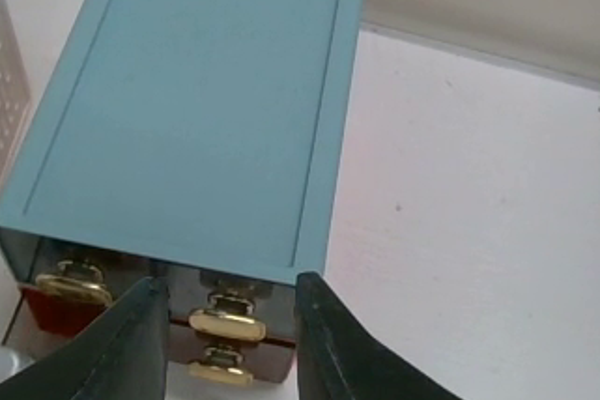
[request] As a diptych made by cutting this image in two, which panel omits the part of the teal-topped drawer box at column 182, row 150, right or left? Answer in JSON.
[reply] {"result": "right"}
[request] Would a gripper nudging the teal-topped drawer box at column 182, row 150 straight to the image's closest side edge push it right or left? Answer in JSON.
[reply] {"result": "left"}
